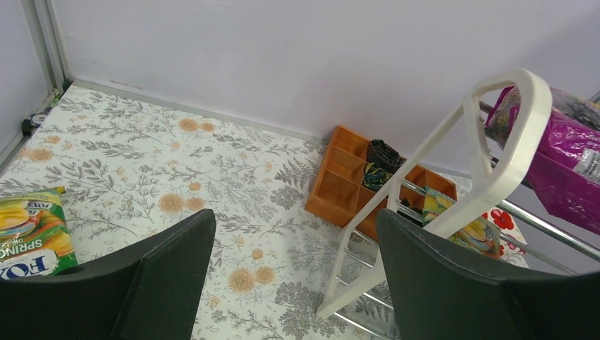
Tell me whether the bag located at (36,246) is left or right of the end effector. left
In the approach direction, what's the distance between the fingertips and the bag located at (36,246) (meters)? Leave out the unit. 0.098
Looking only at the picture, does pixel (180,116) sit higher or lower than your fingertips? higher
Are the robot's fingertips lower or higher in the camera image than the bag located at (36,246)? higher
